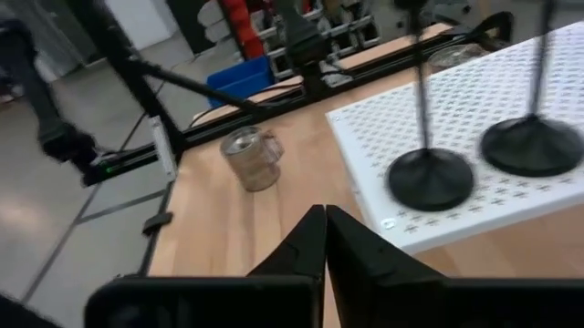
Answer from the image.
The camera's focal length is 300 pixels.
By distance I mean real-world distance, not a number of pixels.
Query: How far is the spot at (9, 240) away from the spot at (216, 94)?
Result: 2986 millimeters
Query: How far is the spot at (145, 155) away from the spot at (63, 246)?
Result: 2064 millimeters
Query: How far is the spot at (462, 33) away from the spot at (349, 60)?
Result: 265 millimeters
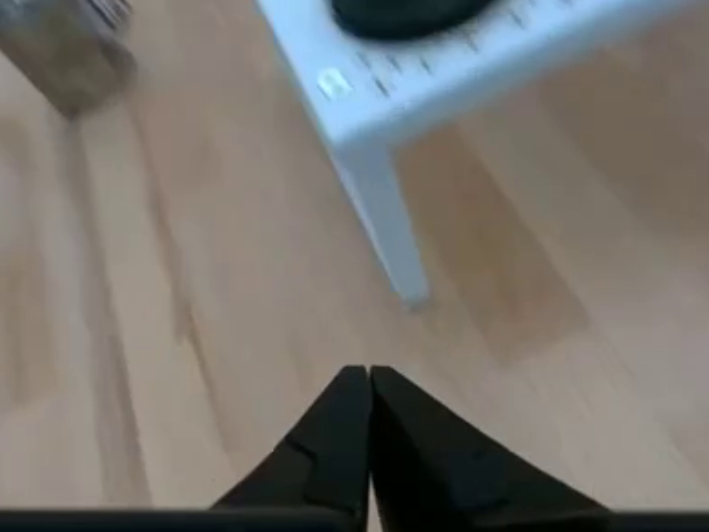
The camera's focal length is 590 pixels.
Query: How far is the spot at (390, 299) away from the spot at (303, 117)?
Result: 151 millimeters
Query: How far is the spot at (35, 359) away from the spot at (241, 86)?
Result: 233 millimeters
Query: How far is the spot at (219, 10) away from the spot at (307, 379)?
Result: 327 millimeters
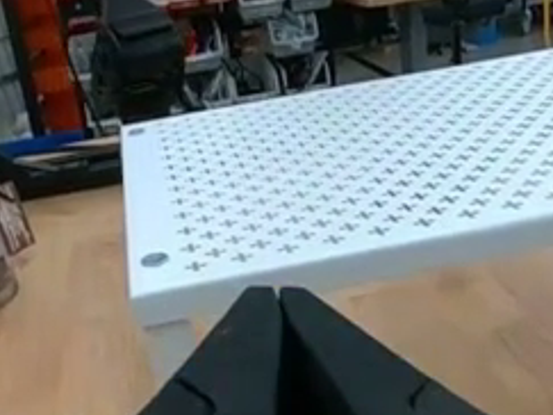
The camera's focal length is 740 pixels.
Query: How far is the spot at (55, 33) away from the spot at (422, 49)?
Result: 1366 millimeters
Query: How far is the spot at (228, 188) away from the spot at (328, 413)?
Result: 243 millimeters
Query: How far is the spot at (262, 295) away from the spot at (51, 58)?
Result: 2879 millimeters
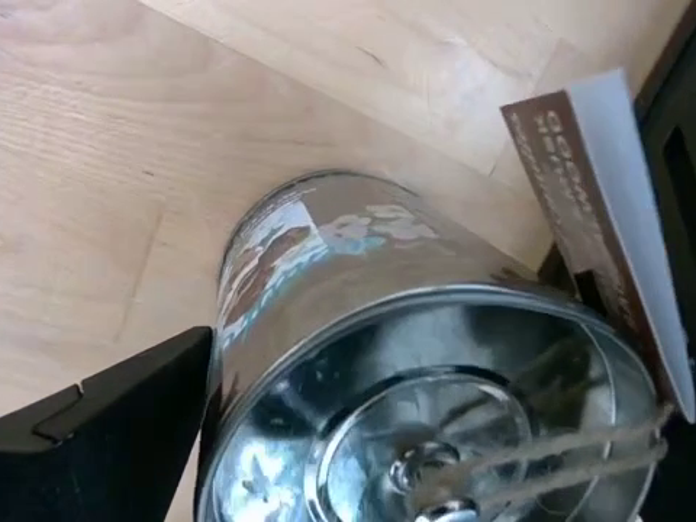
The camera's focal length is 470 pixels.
Query: How far is the spot at (656, 396) away from the spot at (560, 70)?
Result: 114 millimeters
Query: How far is the spot at (601, 263) away from the spot at (168, 138)?
Result: 114 millimeters
Query: How far is the spot at (222, 258) away from the spot at (94, 180)?
Result: 43 millimeters
